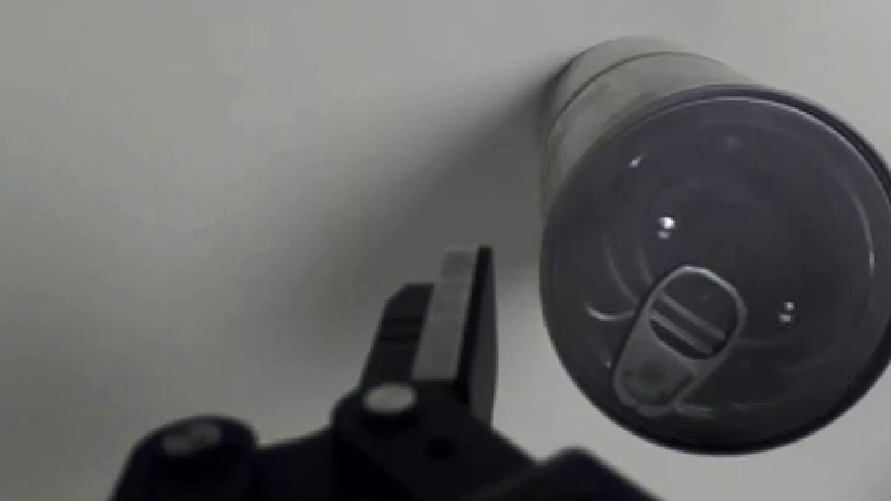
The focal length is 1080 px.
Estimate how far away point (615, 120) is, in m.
0.217
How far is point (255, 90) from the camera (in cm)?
40.9
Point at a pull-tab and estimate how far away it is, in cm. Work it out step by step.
Pixel: (692, 315)
Opposite edges: (628, 403), (721, 278)
Apparent size = √((721 − 628)² + (403 − 278)²) = 156 px
True size ≈ 3.1 cm
Depth = focal length × true size ÷ apparent size = 1080 × 3.1 ÷ 156 = 21.5 cm
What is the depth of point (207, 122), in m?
0.411
